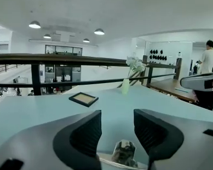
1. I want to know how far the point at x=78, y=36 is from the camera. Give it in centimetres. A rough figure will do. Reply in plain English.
Relative to the camera, the point at x=78, y=36 sits at a depth of 488 centimetres.
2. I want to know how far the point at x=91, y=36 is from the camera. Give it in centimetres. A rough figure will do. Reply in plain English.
Relative to the camera, the point at x=91, y=36 sits at a depth of 518 centimetres.
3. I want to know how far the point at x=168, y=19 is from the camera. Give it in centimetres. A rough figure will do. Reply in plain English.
Relative to the camera, the point at x=168, y=19 sits at a depth of 169 centimetres.
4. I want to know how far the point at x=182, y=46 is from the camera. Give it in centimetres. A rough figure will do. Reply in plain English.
Relative to the camera, the point at x=182, y=46 sits at a depth of 279 centimetres.
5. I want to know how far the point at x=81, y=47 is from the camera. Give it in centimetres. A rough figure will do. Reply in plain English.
Relative to the camera, the point at x=81, y=47 sits at a depth of 560 centimetres.
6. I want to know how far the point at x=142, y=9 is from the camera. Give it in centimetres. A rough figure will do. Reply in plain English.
Relative to the camera, the point at x=142, y=9 sits at a depth of 217 centimetres.
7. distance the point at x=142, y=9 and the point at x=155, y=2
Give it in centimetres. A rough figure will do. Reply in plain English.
The point at x=142, y=9 and the point at x=155, y=2 sit about 56 centimetres from each other.
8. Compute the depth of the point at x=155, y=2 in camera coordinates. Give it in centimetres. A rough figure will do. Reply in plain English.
Measured from the camera, the point at x=155, y=2 is 174 centimetres away.
